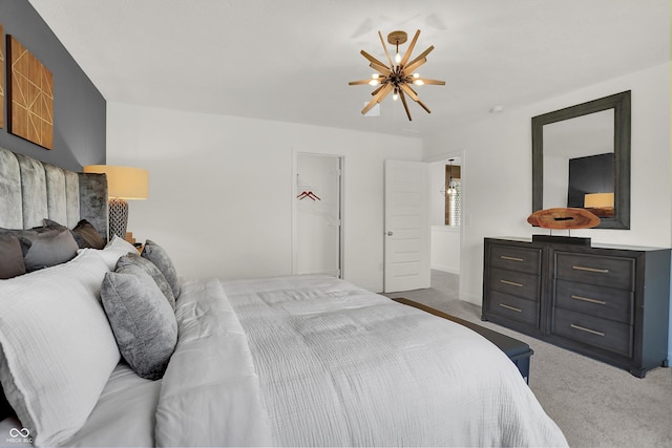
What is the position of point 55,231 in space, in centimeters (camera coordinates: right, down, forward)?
(-131, 3, 158)

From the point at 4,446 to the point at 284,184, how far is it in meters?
3.96

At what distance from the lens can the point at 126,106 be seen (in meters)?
3.86

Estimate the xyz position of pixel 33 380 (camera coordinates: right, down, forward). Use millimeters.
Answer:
(-724, 374, 808)

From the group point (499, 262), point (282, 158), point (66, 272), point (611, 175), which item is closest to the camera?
point (66, 272)

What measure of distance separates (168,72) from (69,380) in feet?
9.54

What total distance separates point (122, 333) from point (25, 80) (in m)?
1.73

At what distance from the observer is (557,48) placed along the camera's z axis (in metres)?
2.55

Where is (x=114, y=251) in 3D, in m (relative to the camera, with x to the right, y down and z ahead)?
(-1.20, 0.15, 1.83)

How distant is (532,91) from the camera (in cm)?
343

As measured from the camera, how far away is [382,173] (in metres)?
5.28

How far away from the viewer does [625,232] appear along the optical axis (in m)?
3.04

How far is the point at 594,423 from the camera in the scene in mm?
1962

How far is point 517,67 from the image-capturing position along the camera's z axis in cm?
289

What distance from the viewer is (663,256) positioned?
8.75 ft

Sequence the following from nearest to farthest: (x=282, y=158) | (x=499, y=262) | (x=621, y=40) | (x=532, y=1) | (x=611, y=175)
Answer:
1. (x=532, y=1)
2. (x=621, y=40)
3. (x=611, y=175)
4. (x=499, y=262)
5. (x=282, y=158)

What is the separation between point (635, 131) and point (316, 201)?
4228 millimetres

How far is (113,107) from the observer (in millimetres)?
3816

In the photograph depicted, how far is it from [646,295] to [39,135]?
431 centimetres

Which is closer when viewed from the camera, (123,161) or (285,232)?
(123,161)

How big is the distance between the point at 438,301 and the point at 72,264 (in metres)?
4.31

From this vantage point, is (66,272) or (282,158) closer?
(66,272)

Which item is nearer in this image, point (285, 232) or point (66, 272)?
point (66, 272)
